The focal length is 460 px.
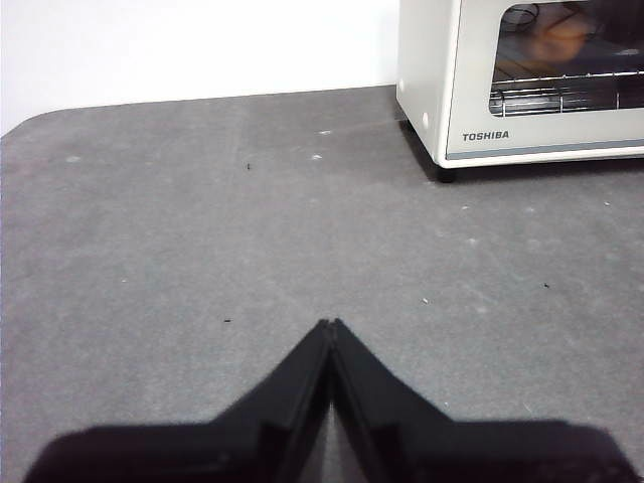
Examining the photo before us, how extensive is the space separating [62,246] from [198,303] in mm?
153

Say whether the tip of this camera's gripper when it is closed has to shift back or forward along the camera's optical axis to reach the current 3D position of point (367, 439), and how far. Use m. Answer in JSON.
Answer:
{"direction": "back", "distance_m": 0.050}

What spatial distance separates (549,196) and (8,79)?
753mm

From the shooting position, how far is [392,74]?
29.06 inches

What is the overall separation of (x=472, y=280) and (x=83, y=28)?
25.75 inches

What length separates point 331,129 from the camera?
0.583 metres

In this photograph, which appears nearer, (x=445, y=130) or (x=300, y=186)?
(x=445, y=130)

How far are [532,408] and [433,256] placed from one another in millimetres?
138

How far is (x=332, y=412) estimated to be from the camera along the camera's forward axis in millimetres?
137

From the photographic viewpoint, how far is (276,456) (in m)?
0.064

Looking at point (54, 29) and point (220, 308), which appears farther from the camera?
point (54, 29)

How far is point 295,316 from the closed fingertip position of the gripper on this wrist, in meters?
0.180

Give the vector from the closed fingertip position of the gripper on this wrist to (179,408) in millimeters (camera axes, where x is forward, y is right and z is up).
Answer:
(122, -81, -59)

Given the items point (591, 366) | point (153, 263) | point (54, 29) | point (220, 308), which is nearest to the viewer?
point (591, 366)

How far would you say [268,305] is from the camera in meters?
0.310

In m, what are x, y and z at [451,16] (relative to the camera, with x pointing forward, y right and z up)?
(0.349, 0.092, 0.172)

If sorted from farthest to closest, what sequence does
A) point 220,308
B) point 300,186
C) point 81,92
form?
point 81,92 > point 300,186 > point 220,308

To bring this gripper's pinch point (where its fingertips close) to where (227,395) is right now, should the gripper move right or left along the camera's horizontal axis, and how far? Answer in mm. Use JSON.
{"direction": "left", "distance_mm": 57}

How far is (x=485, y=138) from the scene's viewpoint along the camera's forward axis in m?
0.404

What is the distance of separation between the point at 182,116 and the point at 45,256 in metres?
0.340

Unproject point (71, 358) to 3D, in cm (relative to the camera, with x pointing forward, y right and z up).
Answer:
(27.8, -15.6, -7.1)

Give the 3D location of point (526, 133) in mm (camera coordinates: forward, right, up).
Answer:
(403, 173, 96)

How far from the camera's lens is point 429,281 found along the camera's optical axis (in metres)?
0.324

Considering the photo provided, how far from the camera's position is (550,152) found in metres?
0.413

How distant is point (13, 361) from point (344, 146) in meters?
0.381

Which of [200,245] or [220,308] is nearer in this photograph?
[220,308]

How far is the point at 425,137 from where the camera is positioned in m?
0.450
